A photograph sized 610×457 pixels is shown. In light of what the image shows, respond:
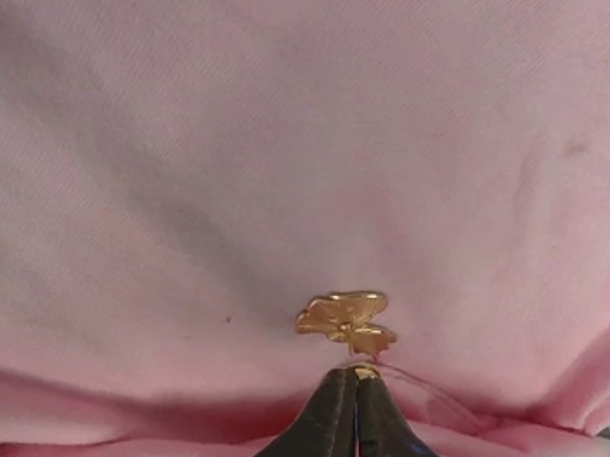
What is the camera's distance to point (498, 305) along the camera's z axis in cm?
16.0

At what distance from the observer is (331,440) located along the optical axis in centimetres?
9.8

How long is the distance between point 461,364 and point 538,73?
9.2 centimetres

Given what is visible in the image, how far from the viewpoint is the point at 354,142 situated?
11.9 centimetres

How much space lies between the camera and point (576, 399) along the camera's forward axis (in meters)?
0.193

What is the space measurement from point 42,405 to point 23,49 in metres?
0.096

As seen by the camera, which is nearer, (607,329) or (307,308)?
(307,308)

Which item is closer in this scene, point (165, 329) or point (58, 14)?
point (58, 14)

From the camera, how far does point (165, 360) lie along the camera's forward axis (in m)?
0.164

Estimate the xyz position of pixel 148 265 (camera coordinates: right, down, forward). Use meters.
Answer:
(-0.031, 0.008, 0.137)

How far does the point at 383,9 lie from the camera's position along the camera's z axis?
101 millimetres

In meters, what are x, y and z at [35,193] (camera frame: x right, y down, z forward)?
(-0.046, -0.006, 0.121)

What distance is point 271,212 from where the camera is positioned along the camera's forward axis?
0.130 meters

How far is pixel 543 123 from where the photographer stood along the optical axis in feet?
0.391

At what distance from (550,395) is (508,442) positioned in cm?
2.0

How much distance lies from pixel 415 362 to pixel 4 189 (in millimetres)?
106

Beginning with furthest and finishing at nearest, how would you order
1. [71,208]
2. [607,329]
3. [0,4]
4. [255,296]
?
1. [607,329]
2. [255,296]
3. [71,208]
4. [0,4]
